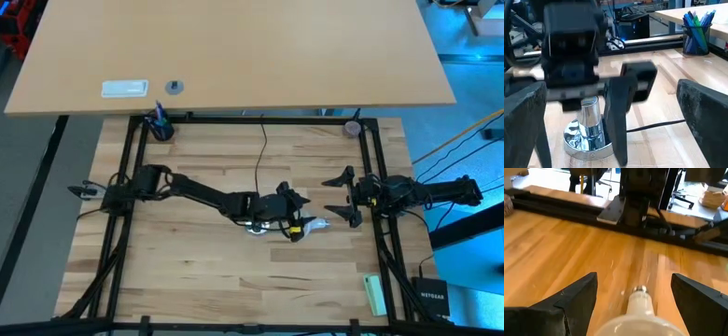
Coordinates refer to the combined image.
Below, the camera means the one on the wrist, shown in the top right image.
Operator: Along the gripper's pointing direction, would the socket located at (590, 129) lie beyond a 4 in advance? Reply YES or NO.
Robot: YES
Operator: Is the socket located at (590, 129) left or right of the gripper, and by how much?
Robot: Left by 0.6 in
